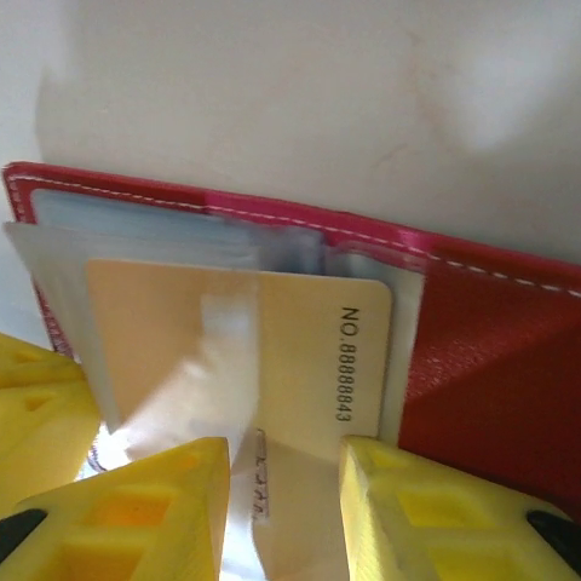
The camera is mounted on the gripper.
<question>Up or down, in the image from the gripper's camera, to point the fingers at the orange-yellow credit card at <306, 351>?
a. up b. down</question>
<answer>a. up</answer>
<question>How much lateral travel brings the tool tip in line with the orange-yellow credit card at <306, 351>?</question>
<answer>3 mm to the right.</answer>
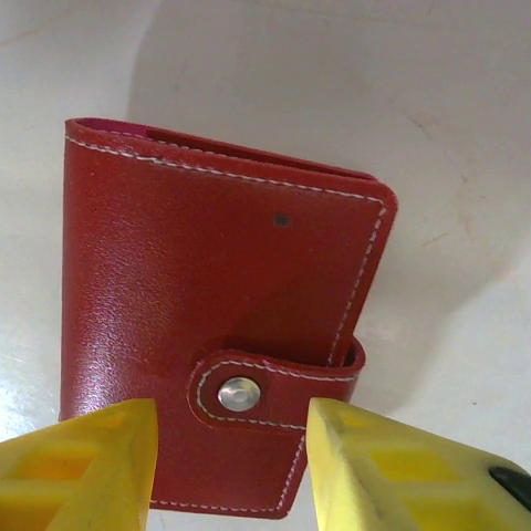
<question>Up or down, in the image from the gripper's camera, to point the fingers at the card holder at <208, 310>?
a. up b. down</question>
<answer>a. up</answer>
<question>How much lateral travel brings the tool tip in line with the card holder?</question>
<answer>6 mm to the left.</answer>
